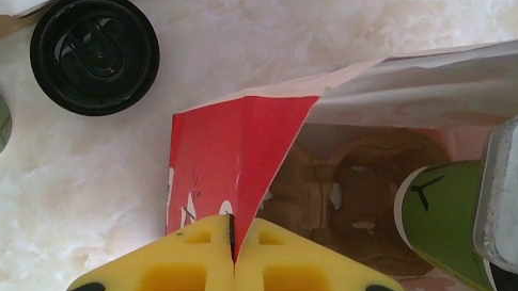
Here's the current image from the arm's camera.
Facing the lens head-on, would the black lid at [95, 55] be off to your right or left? right
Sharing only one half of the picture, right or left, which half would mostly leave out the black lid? right
